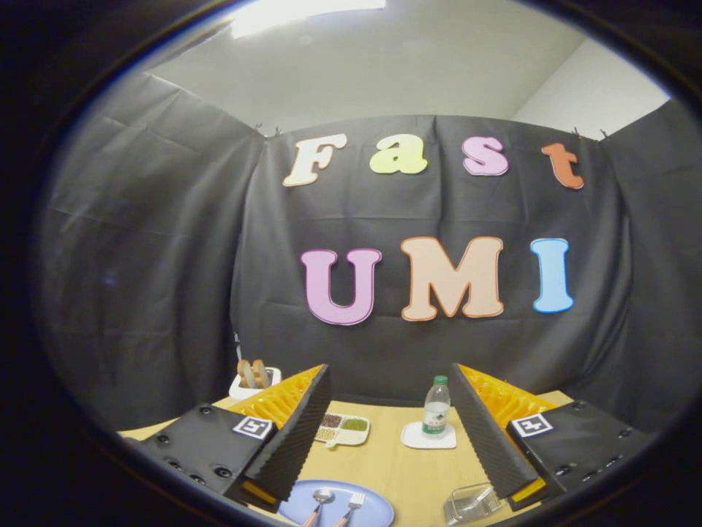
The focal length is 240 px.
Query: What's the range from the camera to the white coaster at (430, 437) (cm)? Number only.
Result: 41.0
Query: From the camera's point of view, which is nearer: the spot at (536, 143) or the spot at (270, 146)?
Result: spot at (536, 143)
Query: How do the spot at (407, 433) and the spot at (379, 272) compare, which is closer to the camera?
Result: spot at (407, 433)
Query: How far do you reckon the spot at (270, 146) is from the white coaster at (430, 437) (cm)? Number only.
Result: 152.1
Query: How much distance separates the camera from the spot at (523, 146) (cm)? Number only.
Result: 69.5
